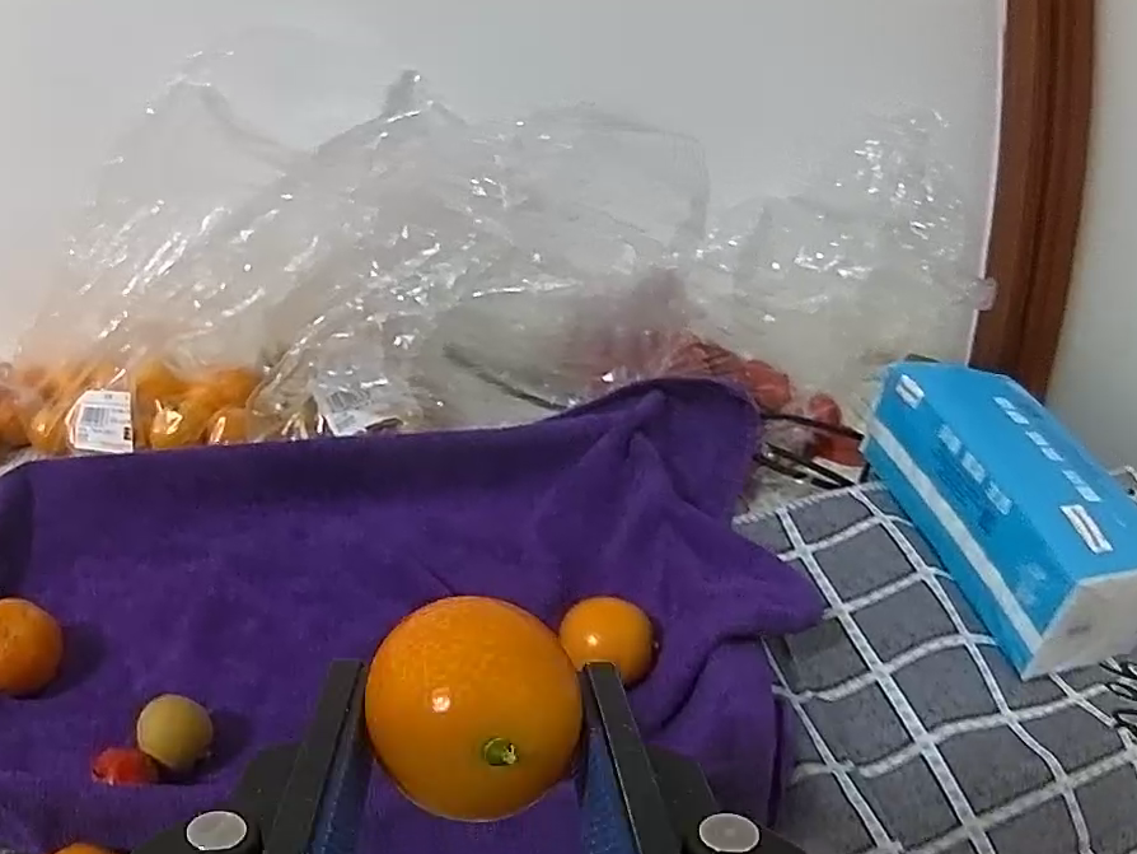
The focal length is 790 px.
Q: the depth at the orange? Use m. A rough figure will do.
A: Maybe 0.10 m.
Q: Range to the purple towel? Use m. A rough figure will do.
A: Maybe 0.36 m.
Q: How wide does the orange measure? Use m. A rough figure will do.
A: Probably around 0.03 m.
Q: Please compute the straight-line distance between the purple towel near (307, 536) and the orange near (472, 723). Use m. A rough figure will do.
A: ~0.27 m
